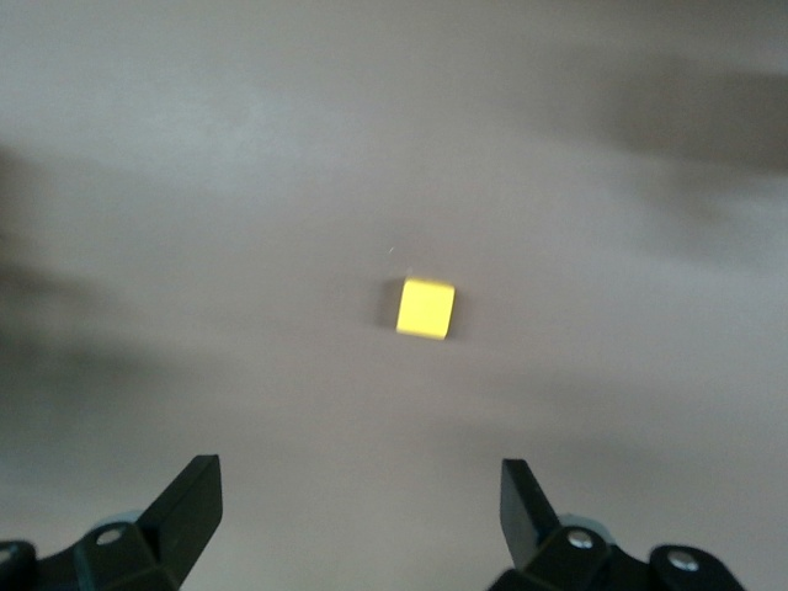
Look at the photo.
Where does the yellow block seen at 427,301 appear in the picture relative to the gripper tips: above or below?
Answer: Above.
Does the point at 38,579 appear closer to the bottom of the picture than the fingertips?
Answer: Yes.
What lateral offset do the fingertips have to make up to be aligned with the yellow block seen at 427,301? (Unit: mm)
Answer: Right 44 mm.
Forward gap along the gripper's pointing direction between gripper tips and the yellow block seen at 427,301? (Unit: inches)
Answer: Approximately 12 in.
